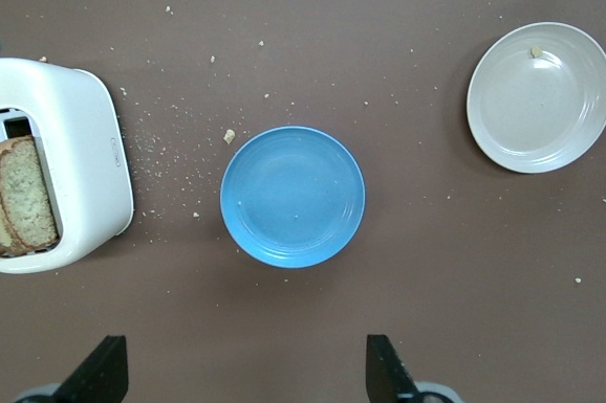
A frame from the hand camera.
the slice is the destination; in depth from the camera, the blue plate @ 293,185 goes closer
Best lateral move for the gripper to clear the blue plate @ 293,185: left.
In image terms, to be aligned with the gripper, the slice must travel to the right.
